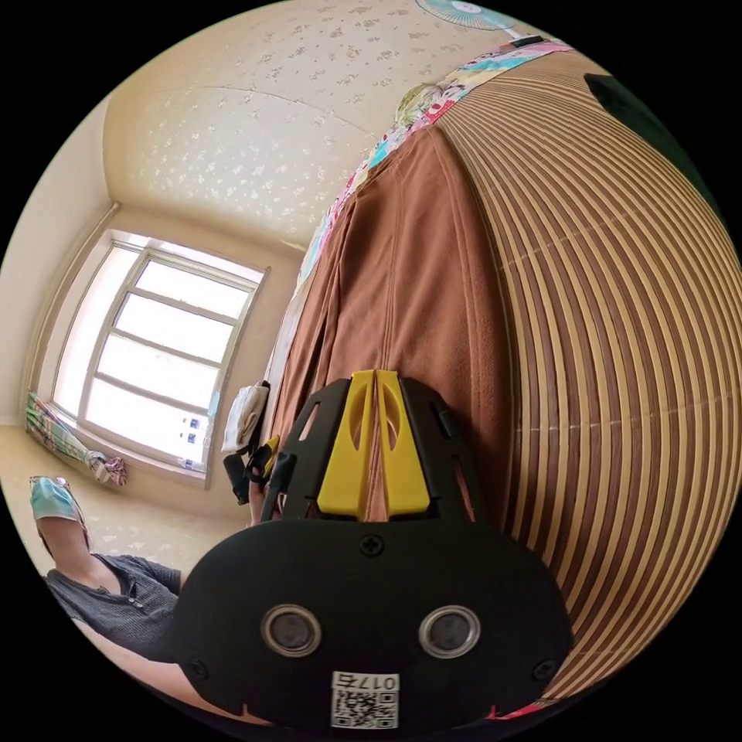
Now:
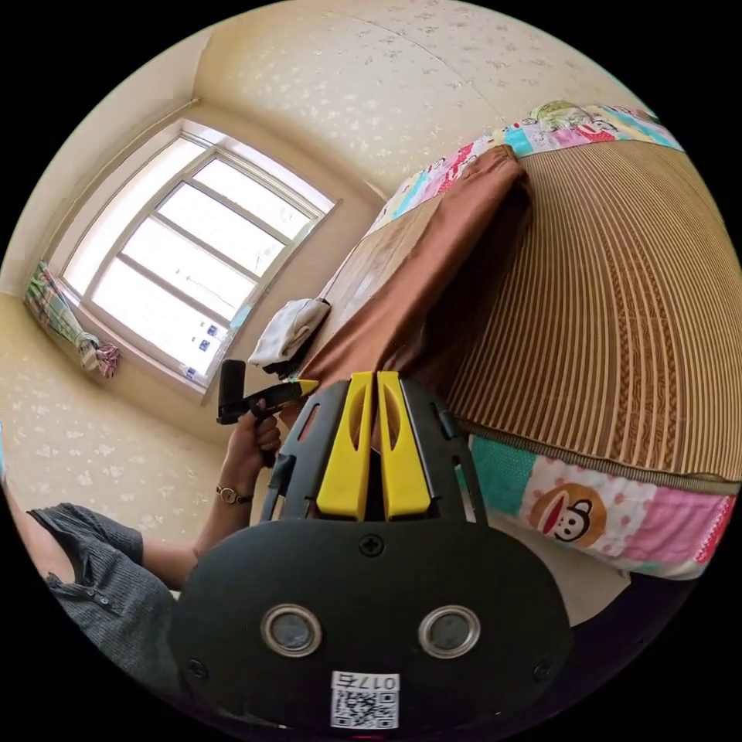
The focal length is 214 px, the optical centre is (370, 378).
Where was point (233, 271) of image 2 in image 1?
[196, 364]
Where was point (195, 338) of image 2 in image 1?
[182, 433]
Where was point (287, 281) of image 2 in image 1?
[242, 362]
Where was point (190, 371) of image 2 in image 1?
[188, 462]
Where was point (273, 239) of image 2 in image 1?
[221, 324]
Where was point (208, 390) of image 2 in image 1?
[207, 475]
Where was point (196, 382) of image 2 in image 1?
[196, 471]
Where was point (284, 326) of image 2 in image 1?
[237, 417]
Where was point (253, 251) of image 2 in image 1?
[208, 341]
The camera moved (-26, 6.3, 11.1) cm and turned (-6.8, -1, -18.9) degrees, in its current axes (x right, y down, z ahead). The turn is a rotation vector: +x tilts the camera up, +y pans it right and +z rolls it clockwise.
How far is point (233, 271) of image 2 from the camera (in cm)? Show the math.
In image 1: (196, 364)
Lens distortion: too large to triangulate
Estimated depth ~ 133.6 cm
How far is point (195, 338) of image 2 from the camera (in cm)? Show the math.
In image 1: (182, 433)
Lens distortion: too large to triangulate
Estimated depth ~ 122.7 cm
